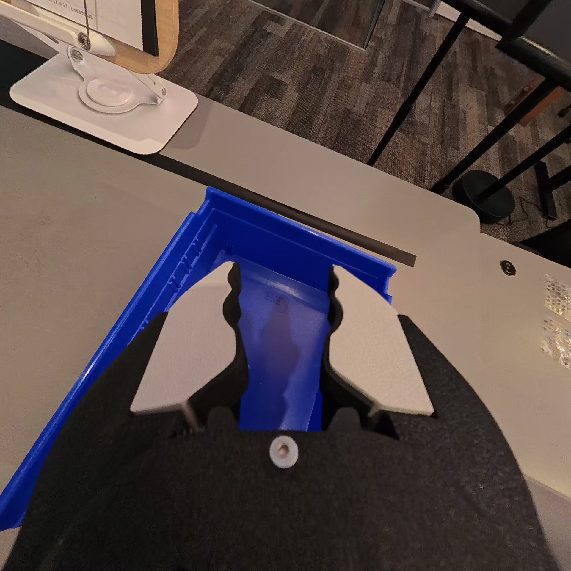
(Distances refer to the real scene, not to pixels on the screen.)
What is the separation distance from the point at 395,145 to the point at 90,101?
68.69 inches

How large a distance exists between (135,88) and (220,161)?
185 mm

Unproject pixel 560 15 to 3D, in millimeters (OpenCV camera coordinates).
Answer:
(413, -406, 360)

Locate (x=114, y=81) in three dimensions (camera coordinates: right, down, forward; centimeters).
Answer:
(-27.2, -32.4, 38.0)

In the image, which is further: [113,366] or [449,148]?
[449,148]

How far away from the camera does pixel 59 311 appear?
0.267 metres

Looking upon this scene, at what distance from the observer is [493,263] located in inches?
18.46

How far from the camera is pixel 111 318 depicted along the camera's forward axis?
10.82 inches

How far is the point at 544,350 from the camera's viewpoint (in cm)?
41.5

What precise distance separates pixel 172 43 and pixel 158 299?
0.806 ft

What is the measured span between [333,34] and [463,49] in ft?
4.594

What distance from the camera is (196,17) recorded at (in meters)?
1.703

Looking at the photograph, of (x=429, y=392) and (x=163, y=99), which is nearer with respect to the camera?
(x=429, y=392)

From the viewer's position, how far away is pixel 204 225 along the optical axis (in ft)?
0.826

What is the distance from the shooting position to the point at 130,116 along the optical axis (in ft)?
1.225

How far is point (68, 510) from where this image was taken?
0.143 ft

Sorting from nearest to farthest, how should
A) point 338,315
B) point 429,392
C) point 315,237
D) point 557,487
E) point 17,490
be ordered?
1. point 429,392
2. point 338,315
3. point 17,490
4. point 315,237
5. point 557,487
